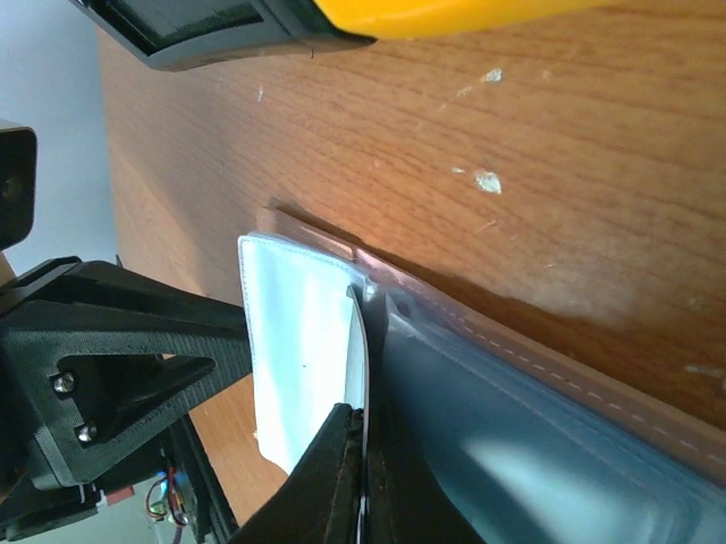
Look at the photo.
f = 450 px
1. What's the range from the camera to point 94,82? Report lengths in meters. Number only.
0.513
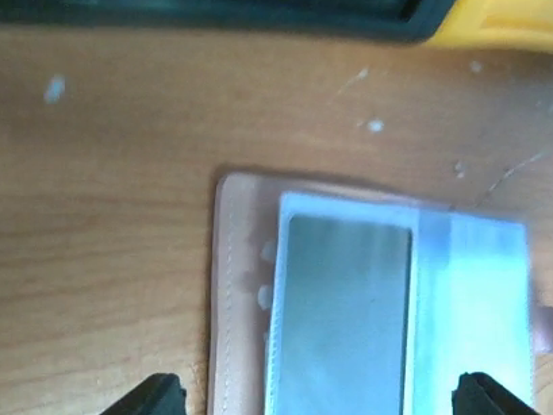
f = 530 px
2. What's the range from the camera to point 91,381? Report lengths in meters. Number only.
0.127
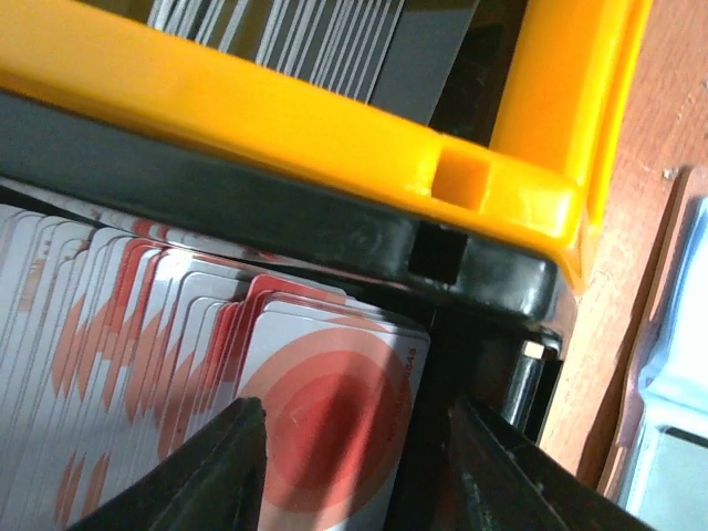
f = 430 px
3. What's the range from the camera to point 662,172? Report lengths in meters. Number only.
0.152
